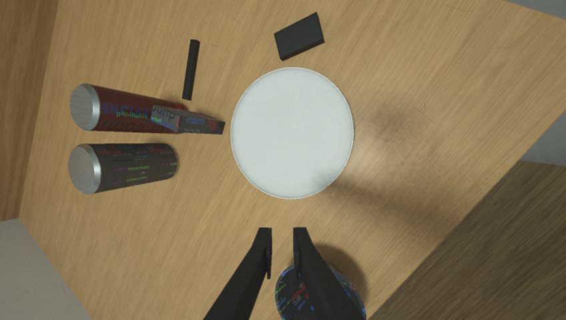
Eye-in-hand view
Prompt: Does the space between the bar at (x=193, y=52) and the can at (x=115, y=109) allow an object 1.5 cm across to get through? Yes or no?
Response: No

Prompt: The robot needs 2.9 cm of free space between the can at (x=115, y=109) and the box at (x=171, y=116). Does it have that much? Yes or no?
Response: No

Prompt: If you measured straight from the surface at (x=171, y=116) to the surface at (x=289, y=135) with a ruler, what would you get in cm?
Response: 14.8

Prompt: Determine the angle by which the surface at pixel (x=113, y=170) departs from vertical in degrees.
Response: 0

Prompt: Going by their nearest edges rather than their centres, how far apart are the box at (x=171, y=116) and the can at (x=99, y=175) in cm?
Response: 7.0

